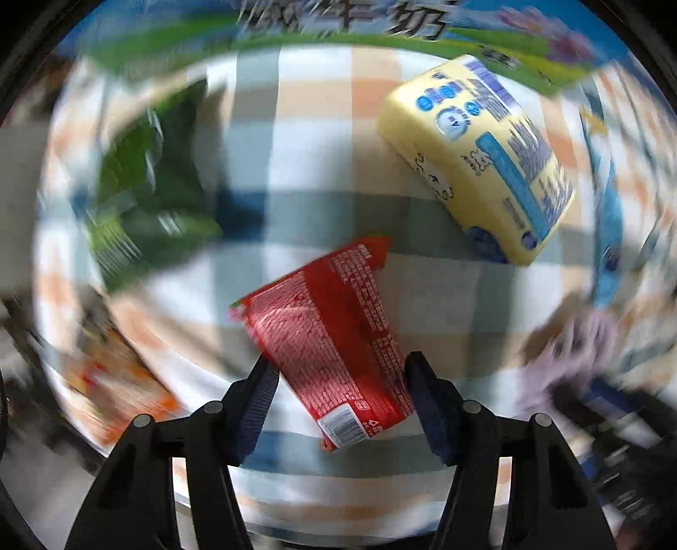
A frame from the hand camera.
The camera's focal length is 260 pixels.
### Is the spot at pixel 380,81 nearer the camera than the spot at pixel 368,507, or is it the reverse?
spot at pixel 380,81

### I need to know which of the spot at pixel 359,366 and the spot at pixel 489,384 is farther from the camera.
spot at pixel 489,384

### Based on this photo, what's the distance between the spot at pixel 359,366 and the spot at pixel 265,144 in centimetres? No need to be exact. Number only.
12

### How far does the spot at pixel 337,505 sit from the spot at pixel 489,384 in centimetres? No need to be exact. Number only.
14

